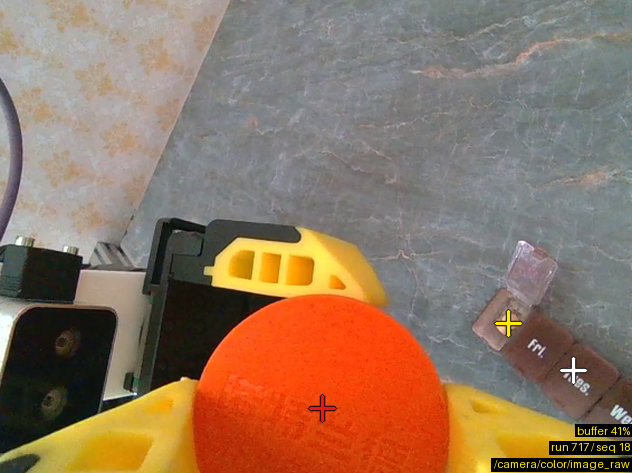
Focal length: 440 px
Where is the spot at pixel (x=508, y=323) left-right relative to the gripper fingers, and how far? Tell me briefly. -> Maybe 12.4 cm to the right.
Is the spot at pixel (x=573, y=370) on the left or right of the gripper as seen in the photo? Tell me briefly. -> Right!
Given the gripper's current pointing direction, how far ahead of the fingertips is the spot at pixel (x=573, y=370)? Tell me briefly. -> About 13.1 cm along the axis.
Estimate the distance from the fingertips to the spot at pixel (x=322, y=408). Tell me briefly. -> About 1.2 cm from the spot at pixel (x=322, y=408).
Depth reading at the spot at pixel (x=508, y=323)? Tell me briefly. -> Estimated at 29.6 cm.
